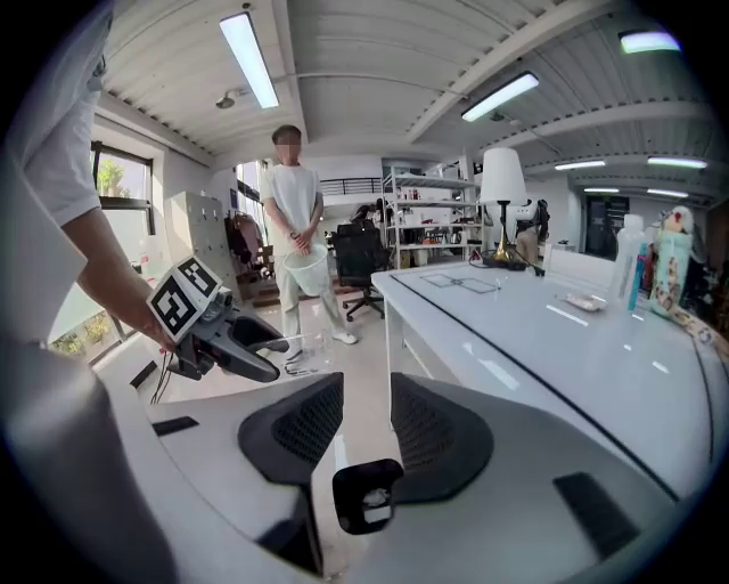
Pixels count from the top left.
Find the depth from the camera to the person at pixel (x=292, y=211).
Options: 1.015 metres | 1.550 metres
1.015 metres
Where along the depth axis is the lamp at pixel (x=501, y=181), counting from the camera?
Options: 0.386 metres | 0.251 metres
0.386 metres
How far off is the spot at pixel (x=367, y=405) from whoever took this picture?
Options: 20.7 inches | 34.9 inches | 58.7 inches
34.9 inches
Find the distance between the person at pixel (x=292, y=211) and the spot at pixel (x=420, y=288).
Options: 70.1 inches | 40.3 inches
40.3 inches
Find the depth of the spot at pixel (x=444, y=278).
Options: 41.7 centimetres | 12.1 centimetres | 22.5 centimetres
41.7 centimetres
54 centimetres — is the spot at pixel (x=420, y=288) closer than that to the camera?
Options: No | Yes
Yes
